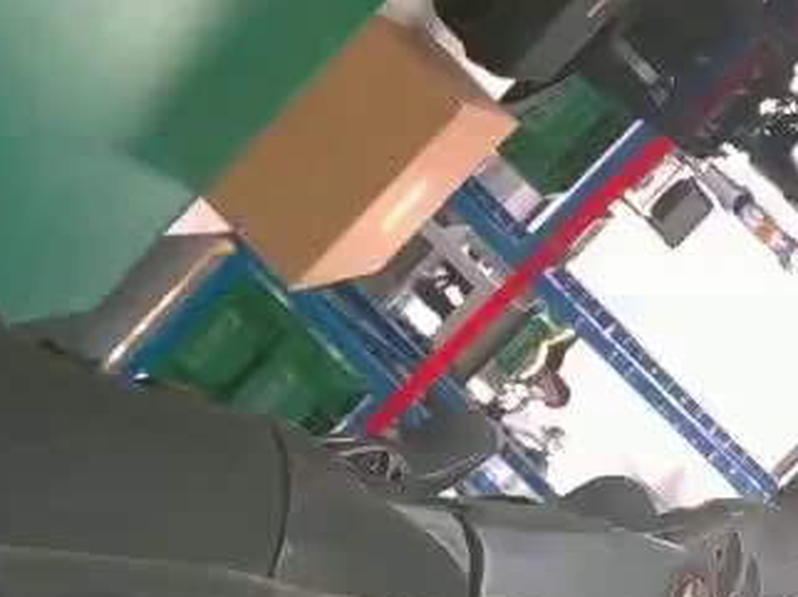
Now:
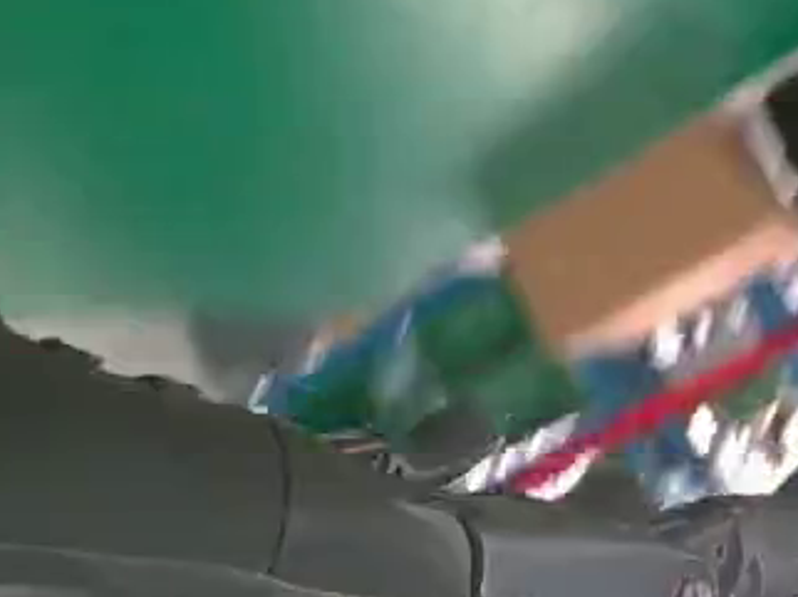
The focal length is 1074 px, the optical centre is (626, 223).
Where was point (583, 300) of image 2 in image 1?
[313, 228]
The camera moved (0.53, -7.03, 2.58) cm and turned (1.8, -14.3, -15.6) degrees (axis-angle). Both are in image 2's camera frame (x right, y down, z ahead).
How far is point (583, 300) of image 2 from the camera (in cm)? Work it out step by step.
In image 1: (313, 228)
Lens distortion: small
Corrected for the turn = (313, 228) rotated by (-1.8, 14.3, 15.6) degrees = (592, 215)
Disparity in y = 215 - 300 = -85 px
Pixels from centre = 215 - 223 = -8 px
Depth = (focal length * move down - pixels from centre * move ahead) / disparity = (1074 * (-7.03) - (-8) * 2.58) / (-85) = (-7550.22 - (-20.64)) / (-85) = -7529.58 / (-85) = 88.6 cm
